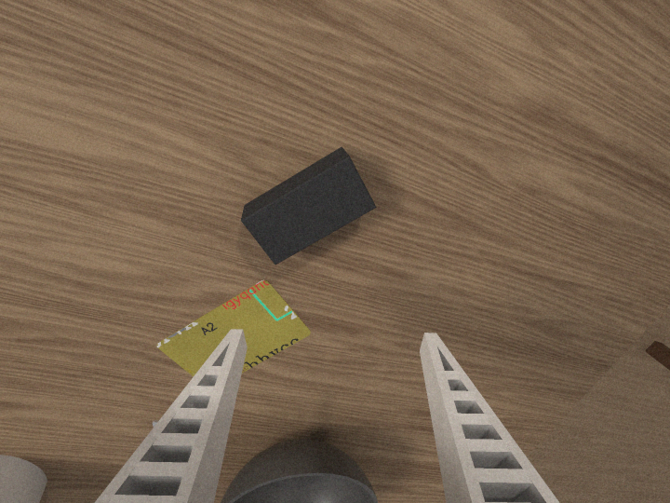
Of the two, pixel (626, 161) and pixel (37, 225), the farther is pixel (626, 161).
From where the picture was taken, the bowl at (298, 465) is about 9.4 inches away.
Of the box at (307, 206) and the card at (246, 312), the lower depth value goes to the box.
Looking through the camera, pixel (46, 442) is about 9.8 inches away.
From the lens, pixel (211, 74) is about 6.3 inches away.
